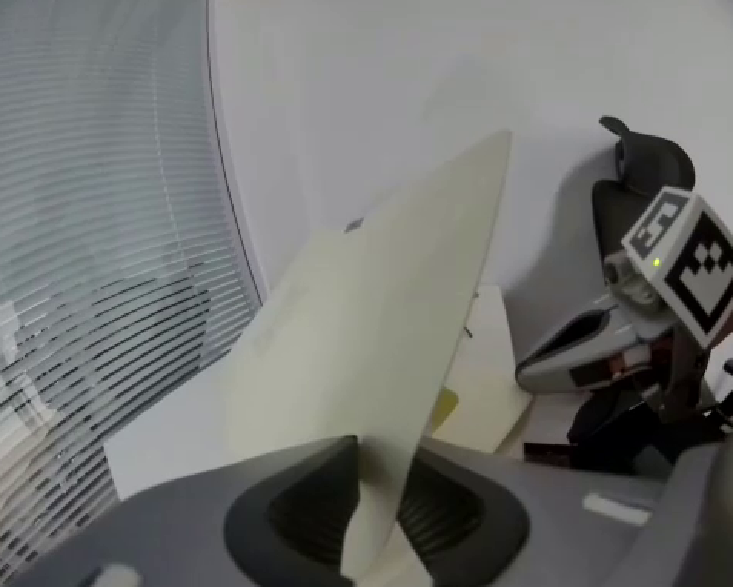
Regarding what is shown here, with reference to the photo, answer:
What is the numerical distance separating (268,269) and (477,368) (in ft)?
1.96

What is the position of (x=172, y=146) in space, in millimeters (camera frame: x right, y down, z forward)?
(-450, -367, 413)

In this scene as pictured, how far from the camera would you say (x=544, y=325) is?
0.58m

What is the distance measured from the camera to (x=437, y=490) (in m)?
0.06

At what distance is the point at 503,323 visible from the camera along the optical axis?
1.335ft

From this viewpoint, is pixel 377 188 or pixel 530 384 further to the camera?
pixel 377 188

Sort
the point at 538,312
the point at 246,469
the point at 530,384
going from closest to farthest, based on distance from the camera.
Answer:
the point at 246,469
the point at 530,384
the point at 538,312

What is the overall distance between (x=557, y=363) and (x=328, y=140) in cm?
78.2

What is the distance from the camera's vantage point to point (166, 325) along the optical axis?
0.41m

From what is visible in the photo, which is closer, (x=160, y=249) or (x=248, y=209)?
(x=160, y=249)

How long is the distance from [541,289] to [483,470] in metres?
0.68

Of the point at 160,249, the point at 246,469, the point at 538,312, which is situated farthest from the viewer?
the point at 538,312

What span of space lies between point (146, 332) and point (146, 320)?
0.03 meters

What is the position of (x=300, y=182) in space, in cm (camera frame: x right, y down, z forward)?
(-22.4, -39.0, 75.9)

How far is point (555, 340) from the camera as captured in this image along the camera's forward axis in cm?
16.7

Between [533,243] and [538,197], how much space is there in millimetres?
119

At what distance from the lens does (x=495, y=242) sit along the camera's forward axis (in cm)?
58.2

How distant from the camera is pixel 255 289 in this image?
0.61 metres

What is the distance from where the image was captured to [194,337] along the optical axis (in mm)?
460

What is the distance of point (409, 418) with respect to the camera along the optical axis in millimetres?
90

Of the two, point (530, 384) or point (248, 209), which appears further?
point (248, 209)

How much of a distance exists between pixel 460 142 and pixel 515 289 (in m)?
0.42

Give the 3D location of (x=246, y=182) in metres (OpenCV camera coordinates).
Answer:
(-0.325, -0.316, 0.576)
